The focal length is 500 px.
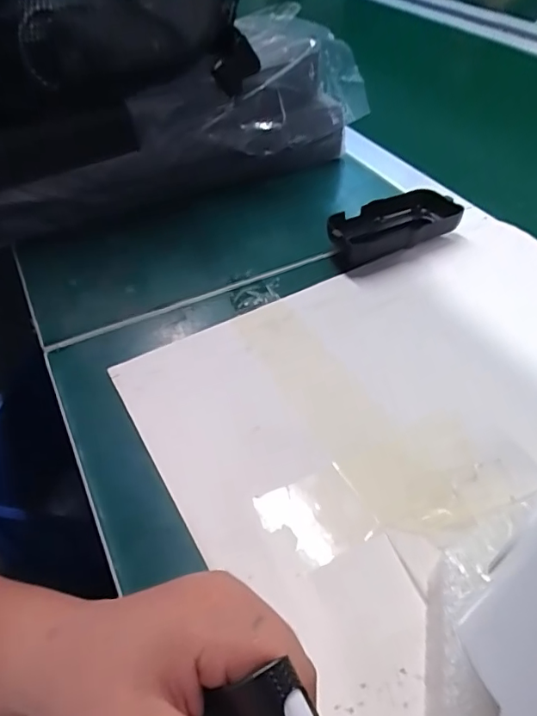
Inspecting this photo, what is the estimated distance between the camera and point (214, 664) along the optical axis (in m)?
0.159

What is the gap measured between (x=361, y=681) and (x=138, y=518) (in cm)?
12.8

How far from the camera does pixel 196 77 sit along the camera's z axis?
424 millimetres

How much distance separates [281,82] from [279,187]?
0.100 meters

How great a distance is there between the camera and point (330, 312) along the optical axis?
1.197 ft

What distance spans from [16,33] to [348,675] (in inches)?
16.68

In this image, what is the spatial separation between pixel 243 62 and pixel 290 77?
0.056 meters

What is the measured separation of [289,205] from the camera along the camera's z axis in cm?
53.3

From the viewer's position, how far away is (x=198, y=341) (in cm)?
34.4

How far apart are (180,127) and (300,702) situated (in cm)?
42.3

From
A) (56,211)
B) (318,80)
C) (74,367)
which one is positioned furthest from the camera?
(318,80)

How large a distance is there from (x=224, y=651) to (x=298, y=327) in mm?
230

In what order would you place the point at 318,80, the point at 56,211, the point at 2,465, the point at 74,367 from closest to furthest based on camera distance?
the point at 74,367
the point at 56,211
the point at 318,80
the point at 2,465

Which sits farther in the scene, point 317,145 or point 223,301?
point 317,145

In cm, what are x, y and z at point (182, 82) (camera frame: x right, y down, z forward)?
(-7.1, -23.0, 42.0)

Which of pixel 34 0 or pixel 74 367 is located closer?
pixel 74 367

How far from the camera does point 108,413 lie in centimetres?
30.7

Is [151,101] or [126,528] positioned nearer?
[126,528]

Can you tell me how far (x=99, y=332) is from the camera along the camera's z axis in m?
0.351

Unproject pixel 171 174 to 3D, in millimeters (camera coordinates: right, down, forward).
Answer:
(-83, -158, 434)

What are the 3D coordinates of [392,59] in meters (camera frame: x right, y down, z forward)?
(0.199, -0.477, 0.806)

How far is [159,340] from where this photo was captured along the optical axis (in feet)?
1.152

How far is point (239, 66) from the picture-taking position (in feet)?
1.360
